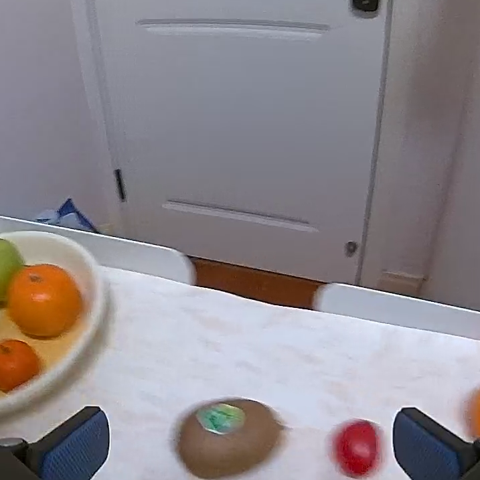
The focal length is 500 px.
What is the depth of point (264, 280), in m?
1.542
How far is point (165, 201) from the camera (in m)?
1.500
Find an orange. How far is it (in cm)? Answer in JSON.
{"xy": [41, 293], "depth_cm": 34.4}
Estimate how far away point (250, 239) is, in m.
1.494
